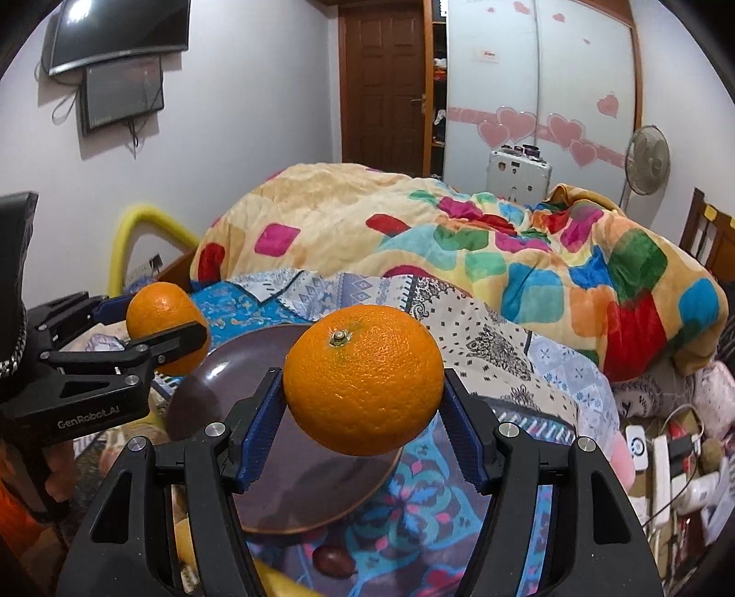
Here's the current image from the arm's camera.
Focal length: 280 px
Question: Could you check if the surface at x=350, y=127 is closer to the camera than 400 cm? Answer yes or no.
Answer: yes

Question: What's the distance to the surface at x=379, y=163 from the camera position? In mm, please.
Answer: That's 2412 mm.

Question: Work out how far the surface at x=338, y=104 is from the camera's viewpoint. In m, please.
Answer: Somewhere near 2.177 m.

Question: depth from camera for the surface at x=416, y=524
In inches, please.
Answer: Estimated at 5.5 in.

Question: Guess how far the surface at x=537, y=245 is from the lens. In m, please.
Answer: About 0.523 m.

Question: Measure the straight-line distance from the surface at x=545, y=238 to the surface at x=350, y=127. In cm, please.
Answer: Roughly 225.2 cm.

